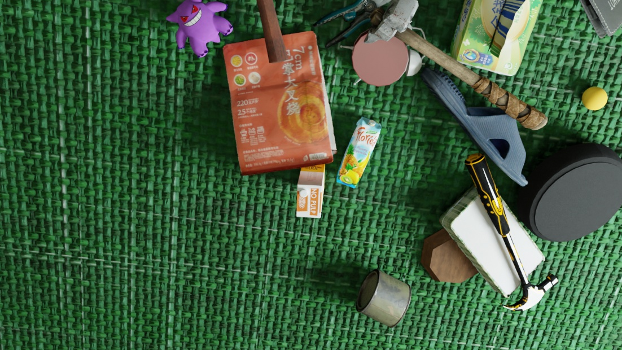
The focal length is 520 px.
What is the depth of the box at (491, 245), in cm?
96.5
